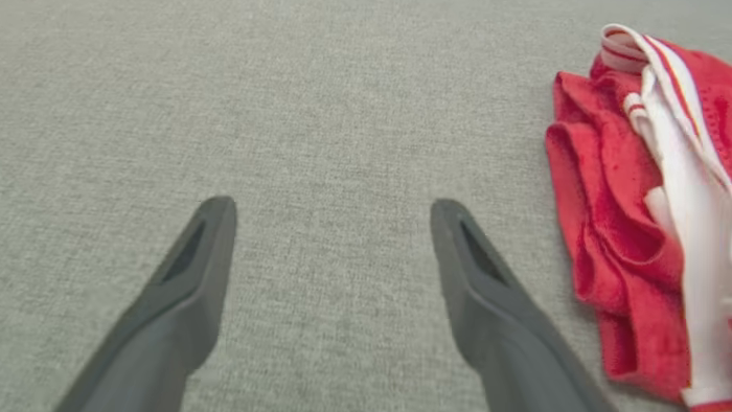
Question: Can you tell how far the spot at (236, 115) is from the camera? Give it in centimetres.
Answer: 23.0 centimeters

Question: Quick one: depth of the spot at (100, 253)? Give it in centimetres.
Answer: 17.4 centimeters

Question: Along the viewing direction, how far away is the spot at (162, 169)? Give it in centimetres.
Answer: 20.4 centimeters

